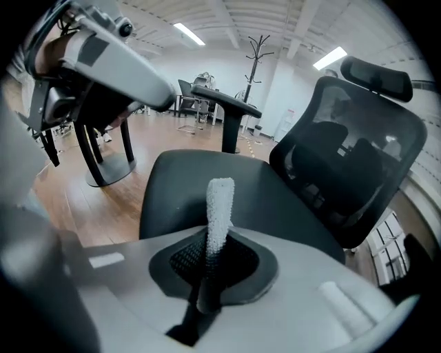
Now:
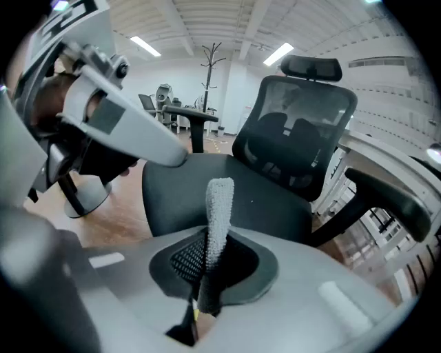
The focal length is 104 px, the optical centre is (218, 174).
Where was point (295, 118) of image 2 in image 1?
[355, 136]
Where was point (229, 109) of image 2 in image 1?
[270, 109]
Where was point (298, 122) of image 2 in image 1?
[359, 142]
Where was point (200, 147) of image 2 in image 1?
[231, 146]
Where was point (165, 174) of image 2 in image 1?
[178, 174]
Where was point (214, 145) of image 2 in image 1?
[248, 145]
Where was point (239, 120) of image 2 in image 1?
[279, 123]
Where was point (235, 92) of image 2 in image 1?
[279, 92]
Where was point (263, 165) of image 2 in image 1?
[303, 185]
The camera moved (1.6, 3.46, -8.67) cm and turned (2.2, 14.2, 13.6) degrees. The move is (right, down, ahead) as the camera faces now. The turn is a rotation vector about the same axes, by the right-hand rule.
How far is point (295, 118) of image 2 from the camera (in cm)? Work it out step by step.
Same point in image 1: (355, 136)
Lens distortion: too large to triangulate
Estimated depth ≈ 36.7 cm
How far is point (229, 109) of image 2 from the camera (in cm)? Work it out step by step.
Same point in image 1: (270, 109)
Lens distortion: too large to triangulate
Estimated depth ≈ 311.7 cm
